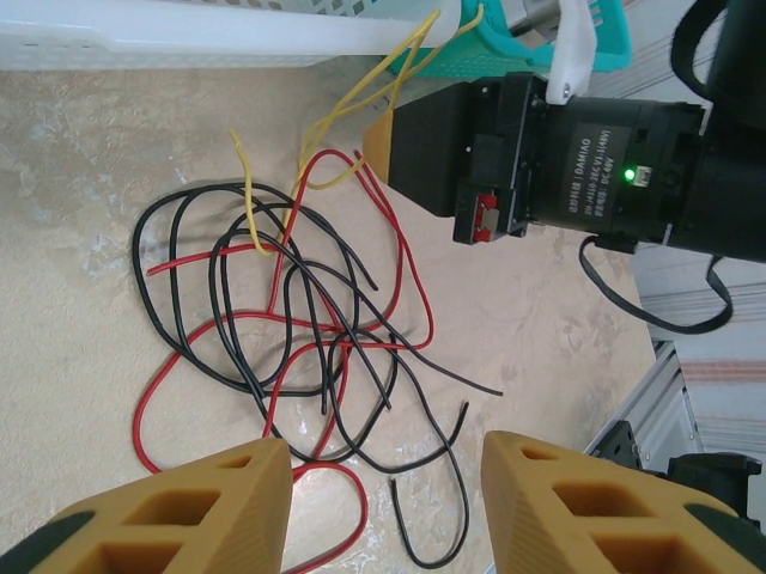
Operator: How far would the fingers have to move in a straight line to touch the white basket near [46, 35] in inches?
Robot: 6.0 in away.
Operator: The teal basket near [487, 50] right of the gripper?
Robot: yep
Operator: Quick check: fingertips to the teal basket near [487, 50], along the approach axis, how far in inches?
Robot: It's 10.1 in.
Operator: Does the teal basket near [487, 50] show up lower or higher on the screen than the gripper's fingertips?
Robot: The teal basket near [487, 50] is higher in the picture.
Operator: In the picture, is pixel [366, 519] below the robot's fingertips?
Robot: Yep.
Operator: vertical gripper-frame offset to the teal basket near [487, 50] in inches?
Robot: 3.0 in up.
